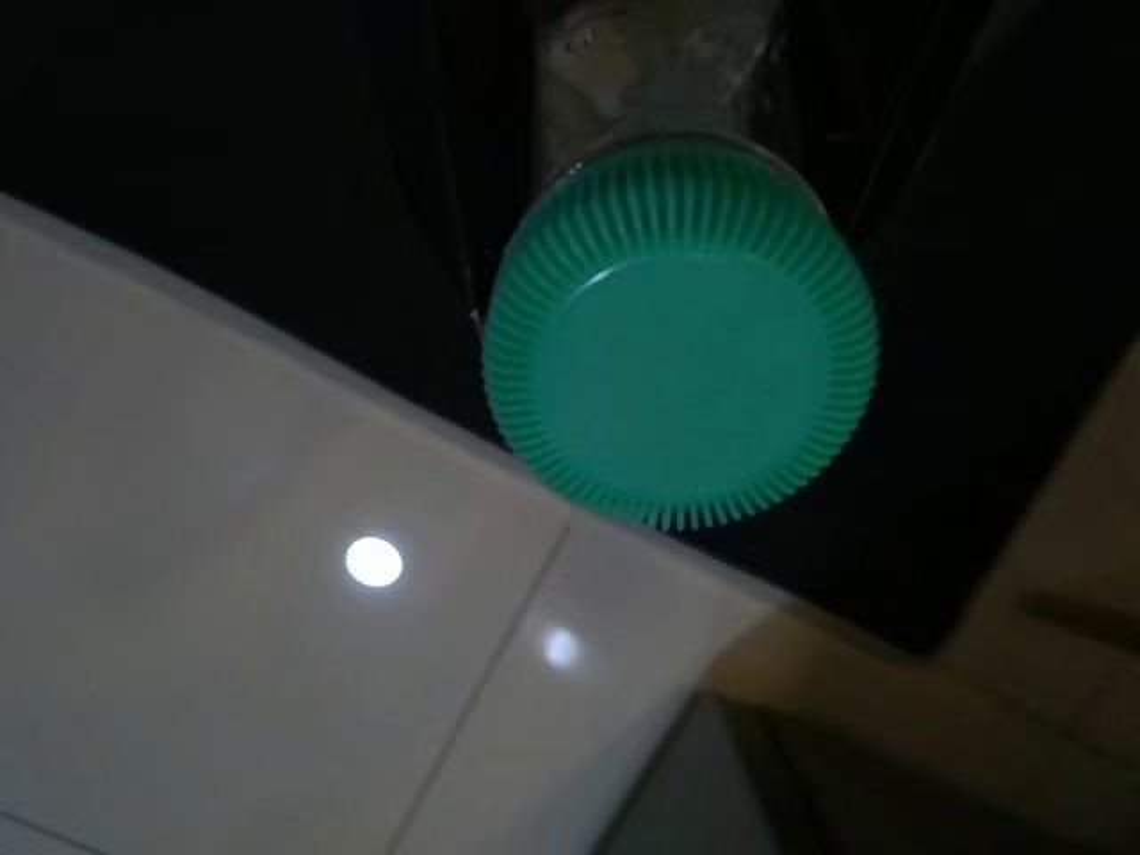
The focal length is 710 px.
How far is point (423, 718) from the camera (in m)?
0.663
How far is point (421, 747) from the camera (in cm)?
66.9
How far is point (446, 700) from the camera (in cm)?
65.9
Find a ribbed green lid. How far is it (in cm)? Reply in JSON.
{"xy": [683, 346], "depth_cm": 6.4}
